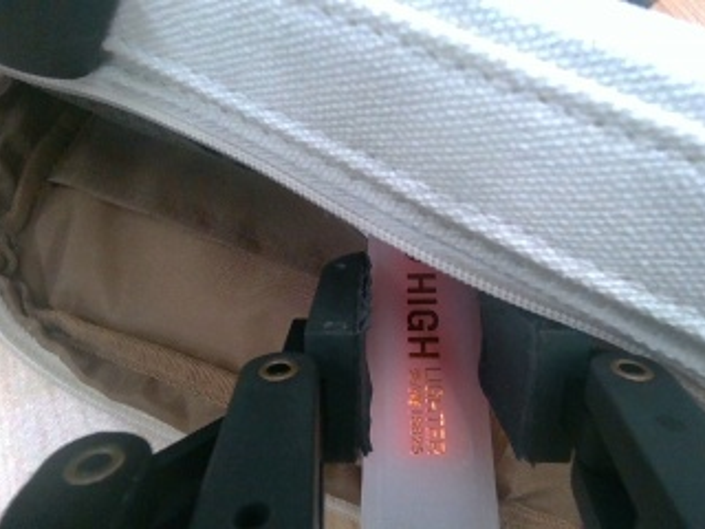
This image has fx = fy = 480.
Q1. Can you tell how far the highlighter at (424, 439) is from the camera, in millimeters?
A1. 80 millimeters.

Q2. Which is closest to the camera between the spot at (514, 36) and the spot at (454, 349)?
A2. The spot at (514, 36).

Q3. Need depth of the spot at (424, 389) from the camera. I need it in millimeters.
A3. 84 millimeters.

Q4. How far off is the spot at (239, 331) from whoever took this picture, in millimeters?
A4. 127 millimeters.

